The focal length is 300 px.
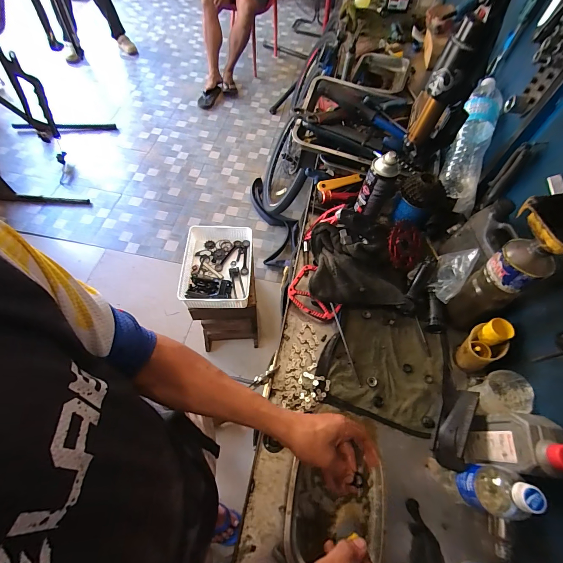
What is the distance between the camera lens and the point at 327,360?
59.5cm

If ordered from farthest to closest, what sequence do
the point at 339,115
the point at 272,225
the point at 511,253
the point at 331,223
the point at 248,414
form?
the point at 272,225 → the point at 339,115 → the point at 331,223 → the point at 511,253 → the point at 248,414

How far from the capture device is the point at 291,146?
1.858 meters

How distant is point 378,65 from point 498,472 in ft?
4.213

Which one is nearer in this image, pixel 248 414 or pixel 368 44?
pixel 248 414

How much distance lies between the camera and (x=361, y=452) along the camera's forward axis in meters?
0.525

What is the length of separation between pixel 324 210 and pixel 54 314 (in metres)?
0.651

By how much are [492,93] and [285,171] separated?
1228mm

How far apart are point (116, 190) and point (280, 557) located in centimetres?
204.4

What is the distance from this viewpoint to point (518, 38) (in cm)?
72.6

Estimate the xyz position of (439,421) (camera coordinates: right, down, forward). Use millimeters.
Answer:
(288, 254, 545)

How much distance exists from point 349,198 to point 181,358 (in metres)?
0.566

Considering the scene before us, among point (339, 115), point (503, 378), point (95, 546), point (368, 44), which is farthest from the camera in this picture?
point (368, 44)

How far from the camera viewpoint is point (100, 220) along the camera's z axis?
1799 mm

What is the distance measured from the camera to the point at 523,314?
52.7 centimetres

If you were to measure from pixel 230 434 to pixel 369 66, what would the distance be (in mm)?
1567

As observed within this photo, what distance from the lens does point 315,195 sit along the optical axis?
2.605 feet

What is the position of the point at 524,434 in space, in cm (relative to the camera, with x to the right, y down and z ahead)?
(34.0, 21.3, 41.7)

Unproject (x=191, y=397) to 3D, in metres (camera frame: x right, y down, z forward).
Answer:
(-0.123, 0.158, 0.415)

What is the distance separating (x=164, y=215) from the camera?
184.9 cm

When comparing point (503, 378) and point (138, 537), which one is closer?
point (138, 537)

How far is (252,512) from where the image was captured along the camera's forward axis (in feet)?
1.579
